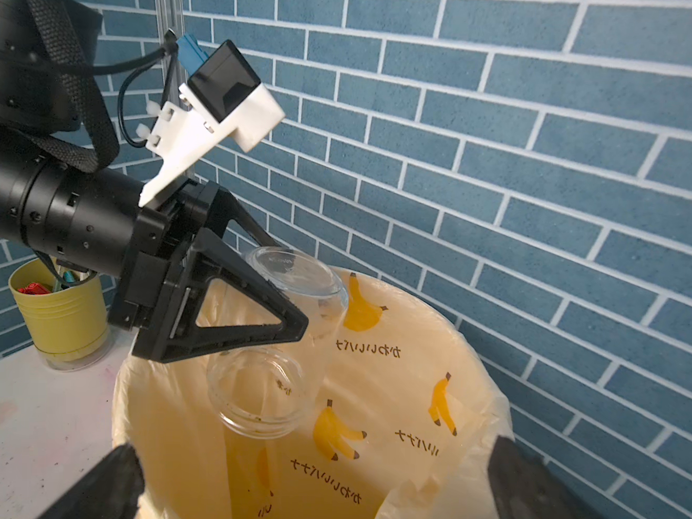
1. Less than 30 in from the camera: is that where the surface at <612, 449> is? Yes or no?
Yes
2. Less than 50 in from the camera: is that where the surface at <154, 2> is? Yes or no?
Yes
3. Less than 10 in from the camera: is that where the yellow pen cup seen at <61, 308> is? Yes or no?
No
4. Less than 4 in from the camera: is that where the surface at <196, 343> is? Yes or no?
No
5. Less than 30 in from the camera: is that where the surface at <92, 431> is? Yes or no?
Yes
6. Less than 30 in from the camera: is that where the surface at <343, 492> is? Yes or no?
Yes
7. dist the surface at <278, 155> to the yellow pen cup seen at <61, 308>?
16.5 in
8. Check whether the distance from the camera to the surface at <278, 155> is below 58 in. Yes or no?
Yes
